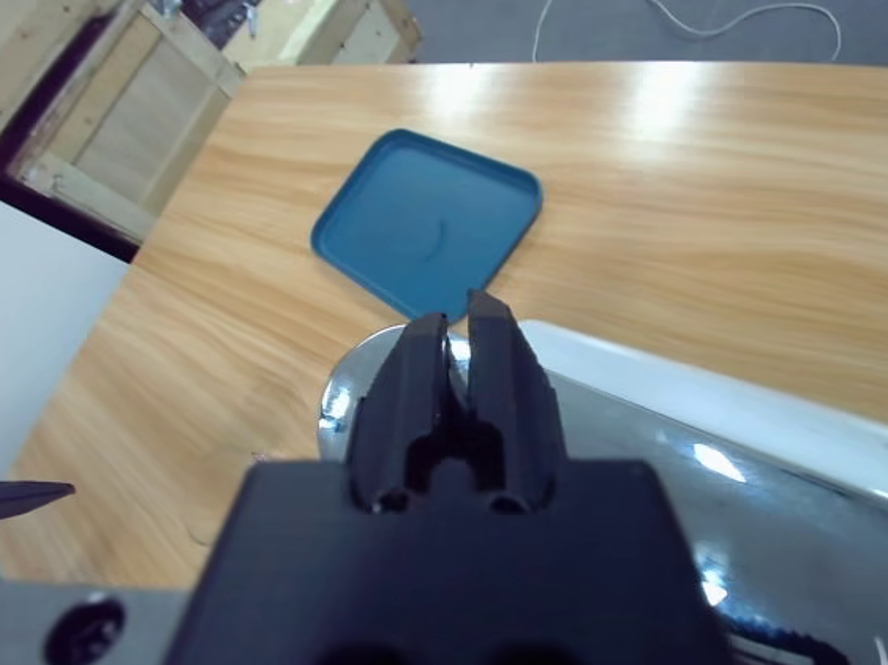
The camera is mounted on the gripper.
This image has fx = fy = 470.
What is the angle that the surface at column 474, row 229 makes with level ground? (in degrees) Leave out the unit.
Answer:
1
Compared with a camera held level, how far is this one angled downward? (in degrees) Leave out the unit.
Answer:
54
